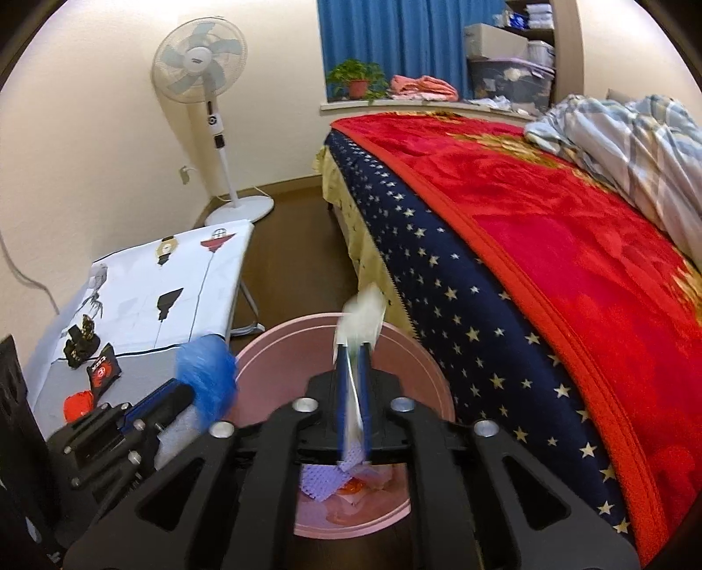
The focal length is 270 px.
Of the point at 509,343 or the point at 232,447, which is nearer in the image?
the point at 232,447

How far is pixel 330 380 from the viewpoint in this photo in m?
0.094

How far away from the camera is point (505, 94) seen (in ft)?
4.519

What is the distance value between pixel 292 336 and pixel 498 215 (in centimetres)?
26.7

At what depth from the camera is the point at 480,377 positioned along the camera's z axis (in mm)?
171

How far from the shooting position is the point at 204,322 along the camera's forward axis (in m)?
0.323

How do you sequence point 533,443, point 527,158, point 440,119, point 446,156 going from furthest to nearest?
point 440,119 > point 527,158 > point 446,156 > point 533,443

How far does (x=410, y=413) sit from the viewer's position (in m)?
0.073

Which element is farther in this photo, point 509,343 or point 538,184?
point 538,184

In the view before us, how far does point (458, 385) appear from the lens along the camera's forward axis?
8.40 inches

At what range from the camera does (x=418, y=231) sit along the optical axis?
0.261 meters

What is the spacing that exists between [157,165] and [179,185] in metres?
0.207

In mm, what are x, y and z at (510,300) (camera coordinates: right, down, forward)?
(111, 8, 165)

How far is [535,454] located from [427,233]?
21.0cm

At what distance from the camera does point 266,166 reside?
1.392 metres

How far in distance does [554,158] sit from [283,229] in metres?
1.121

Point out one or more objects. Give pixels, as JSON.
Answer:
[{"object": "white wrapper", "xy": [362, 320]}]

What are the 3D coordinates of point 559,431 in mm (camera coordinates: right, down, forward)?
(113, 77, 97)
